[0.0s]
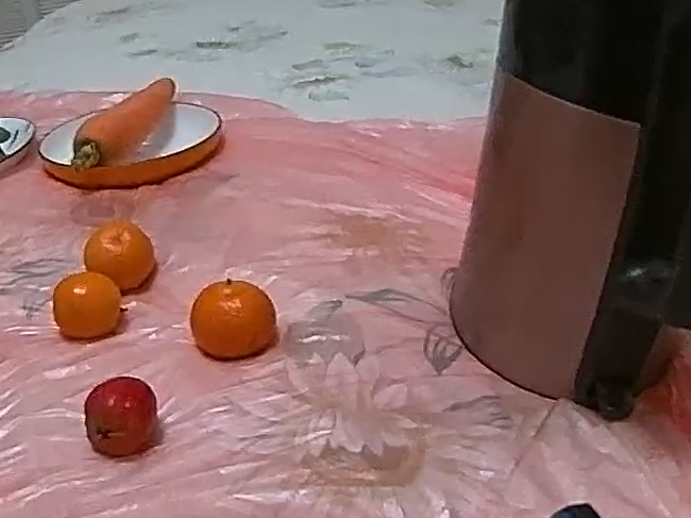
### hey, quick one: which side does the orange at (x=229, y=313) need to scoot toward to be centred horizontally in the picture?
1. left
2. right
2

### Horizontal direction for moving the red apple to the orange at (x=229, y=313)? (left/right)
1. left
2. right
2

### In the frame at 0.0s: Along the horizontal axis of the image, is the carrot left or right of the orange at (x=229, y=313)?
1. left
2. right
1

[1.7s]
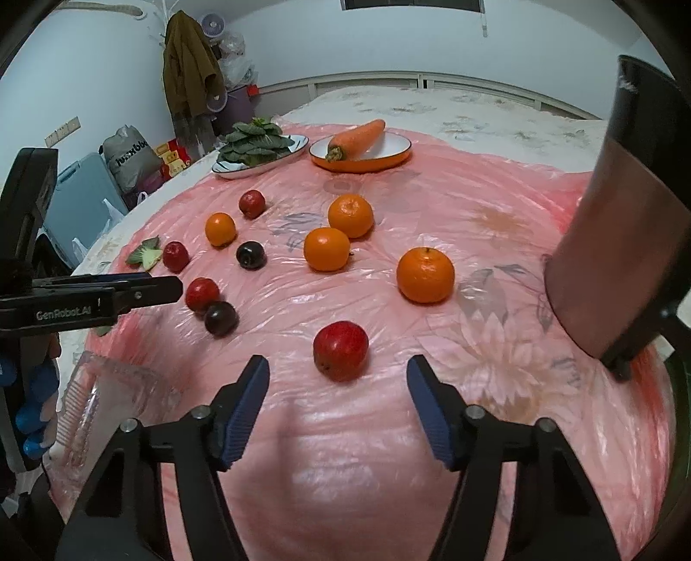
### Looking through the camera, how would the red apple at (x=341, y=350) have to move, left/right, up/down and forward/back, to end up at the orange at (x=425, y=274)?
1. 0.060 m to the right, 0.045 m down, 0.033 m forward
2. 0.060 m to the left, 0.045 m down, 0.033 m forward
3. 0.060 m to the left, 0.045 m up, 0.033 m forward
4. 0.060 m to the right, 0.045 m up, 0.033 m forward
4

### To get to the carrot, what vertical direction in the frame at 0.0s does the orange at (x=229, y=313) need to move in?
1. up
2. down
1

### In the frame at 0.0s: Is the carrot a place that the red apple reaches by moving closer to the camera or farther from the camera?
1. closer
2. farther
2

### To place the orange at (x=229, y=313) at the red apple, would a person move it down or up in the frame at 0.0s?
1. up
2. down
2

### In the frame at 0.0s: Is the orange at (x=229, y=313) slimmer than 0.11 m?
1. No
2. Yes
2

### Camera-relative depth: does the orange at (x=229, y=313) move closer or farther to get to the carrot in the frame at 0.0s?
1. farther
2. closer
1

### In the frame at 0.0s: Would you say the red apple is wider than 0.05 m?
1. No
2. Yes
1

